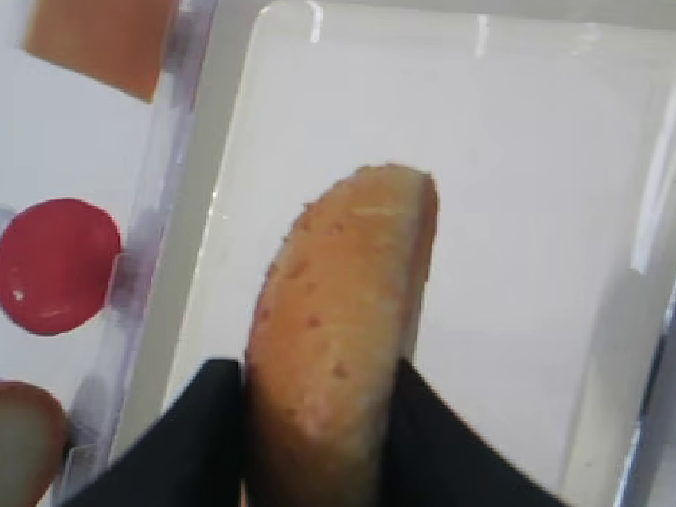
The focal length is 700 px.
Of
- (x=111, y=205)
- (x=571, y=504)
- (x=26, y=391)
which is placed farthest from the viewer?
(x=111, y=205)

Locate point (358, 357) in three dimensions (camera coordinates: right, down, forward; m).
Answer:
(0.003, 0.015, 0.100)

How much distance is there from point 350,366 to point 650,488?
9.43 inches

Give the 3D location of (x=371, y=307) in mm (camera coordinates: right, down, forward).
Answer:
(5, 8, 104)

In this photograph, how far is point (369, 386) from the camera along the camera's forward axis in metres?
0.099

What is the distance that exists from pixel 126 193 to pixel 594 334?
0.285 meters

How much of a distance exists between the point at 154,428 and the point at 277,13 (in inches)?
13.61

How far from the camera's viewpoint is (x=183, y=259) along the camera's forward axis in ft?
1.312

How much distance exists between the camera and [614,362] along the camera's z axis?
0.972 feet

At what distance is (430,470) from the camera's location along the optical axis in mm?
82

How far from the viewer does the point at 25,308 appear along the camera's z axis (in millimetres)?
376

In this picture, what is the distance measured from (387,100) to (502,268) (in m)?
0.105

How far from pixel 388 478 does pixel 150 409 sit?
33.2 cm

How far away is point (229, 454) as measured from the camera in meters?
0.103

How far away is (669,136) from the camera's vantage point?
29.5cm

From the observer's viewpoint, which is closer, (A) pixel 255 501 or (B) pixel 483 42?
(A) pixel 255 501

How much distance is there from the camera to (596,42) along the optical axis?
1.025 ft

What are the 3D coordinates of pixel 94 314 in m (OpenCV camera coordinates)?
(-0.144, 0.036, 0.412)

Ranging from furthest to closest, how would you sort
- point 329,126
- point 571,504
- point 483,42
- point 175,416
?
point 329,126 > point 483,42 > point 571,504 > point 175,416

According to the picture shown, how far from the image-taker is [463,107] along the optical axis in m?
0.339

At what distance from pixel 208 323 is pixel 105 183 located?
0.122 meters
